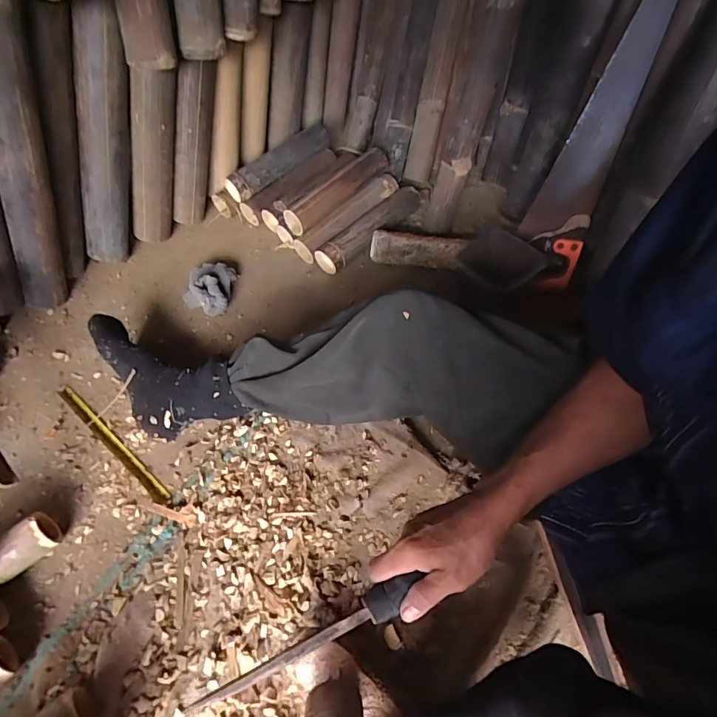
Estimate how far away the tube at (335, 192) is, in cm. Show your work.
Edge pixels: (287, 228), (385, 153)
Physical span ≈ 26.0 cm
Apparent span = √((385 - 287)² + (228 - 153)²) = 123 px
Focal length ≈ 440 px
Distance = focal length · physical span / apparent span = 440 · 26.0 / 123 = 93.0 cm
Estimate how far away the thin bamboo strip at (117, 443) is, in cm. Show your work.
Edge pixels: (62, 388), (169, 505)
Physical span ≈ 25.5 cm
Apparent span = √((169 - 62)² + (505 - 388)²) = 159 px
Distance = focal length · physical span / apparent span = 440 · 25.5 / 159 = 70.6 cm
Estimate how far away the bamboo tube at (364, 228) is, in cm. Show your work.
Edge pixels: (319, 267), (418, 190)
Physical span ≈ 26.3 cm
Apparent span = √((418 - 319)² + (267 - 190)²) = 125 px
Distance = focal length · physical span / apparent span = 440 · 26.3 / 125 = 92.6 cm
